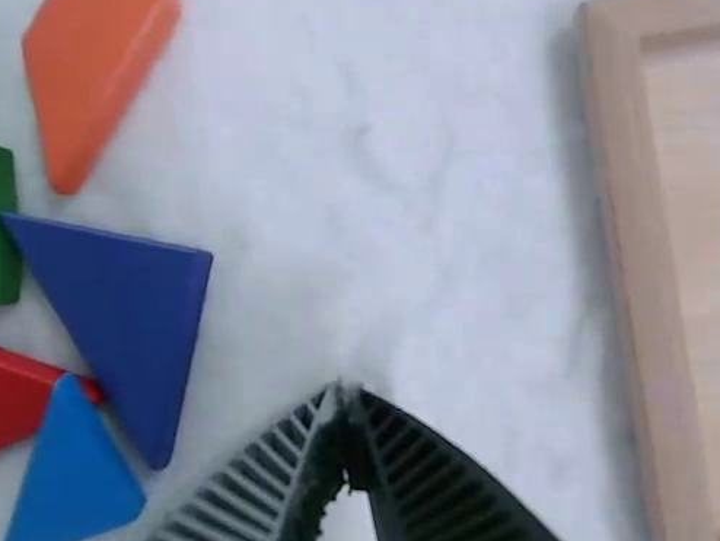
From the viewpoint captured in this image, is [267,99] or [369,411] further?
[267,99]

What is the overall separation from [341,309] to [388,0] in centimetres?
6.9

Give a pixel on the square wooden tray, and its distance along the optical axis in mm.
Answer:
[618, 244], 136 mm

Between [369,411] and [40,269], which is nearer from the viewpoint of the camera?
[369,411]

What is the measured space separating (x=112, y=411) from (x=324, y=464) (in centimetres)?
6.3

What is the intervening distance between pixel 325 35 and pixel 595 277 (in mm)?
79

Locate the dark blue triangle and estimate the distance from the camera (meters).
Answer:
(121, 321), 0.141 meters

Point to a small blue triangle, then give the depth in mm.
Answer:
(67, 480), 141 mm

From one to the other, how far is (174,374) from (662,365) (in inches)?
3.99

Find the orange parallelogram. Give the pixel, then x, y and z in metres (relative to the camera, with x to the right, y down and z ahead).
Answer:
[101, 50], at (-0.056, -0.048, 0.147)

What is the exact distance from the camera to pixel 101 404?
0.493ft

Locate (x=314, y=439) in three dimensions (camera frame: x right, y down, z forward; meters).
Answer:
(-0.008, 0.028, 0.109)

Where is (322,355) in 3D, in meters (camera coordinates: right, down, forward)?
(-0.008, 0.019, 0.144)

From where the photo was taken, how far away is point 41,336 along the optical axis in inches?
6.08

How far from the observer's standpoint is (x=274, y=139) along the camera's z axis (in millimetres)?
149

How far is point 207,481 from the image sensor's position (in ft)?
0.316

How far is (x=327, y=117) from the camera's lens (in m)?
0.148

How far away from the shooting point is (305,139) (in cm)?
14.8

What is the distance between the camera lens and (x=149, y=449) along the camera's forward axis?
0.141 meters

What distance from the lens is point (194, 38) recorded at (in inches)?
6.04
